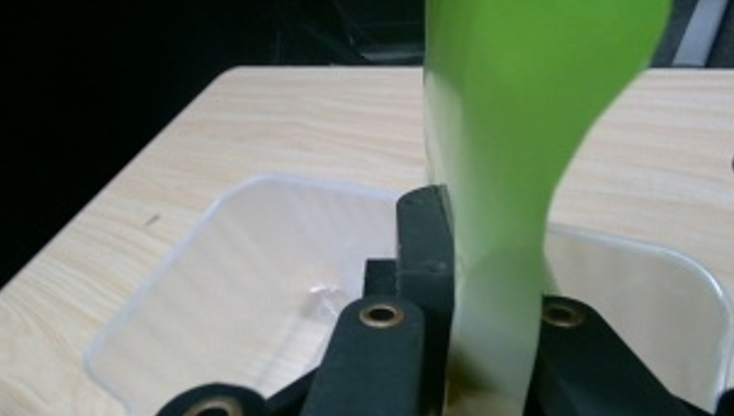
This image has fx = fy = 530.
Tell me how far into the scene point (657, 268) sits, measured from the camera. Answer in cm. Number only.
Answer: 17.4
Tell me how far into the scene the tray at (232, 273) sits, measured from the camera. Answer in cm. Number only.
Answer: 29.6
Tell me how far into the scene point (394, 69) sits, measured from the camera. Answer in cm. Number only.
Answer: 47.9
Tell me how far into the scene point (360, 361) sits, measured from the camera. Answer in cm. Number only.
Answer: 6.3
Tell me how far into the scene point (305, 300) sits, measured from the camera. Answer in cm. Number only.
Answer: 33.3
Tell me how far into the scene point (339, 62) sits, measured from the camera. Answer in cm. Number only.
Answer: 167.3
